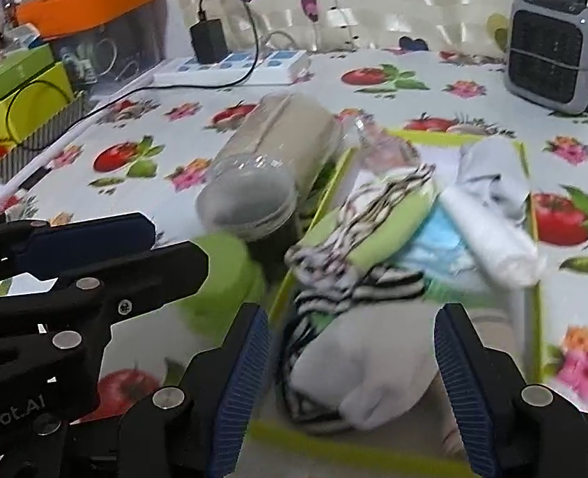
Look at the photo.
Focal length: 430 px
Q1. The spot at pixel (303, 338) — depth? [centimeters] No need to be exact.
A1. Approximately 24 cm.

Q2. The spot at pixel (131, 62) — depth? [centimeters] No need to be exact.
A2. Approximately 75 cm.

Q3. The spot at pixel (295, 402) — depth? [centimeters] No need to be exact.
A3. Approximately 22 cm.

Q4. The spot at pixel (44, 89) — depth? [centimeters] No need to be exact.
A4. Approximately 61 cm.

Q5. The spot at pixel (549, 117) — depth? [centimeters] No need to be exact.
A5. Approximately 42 cm.

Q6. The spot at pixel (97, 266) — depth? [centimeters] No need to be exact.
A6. Approximately 12 cm.

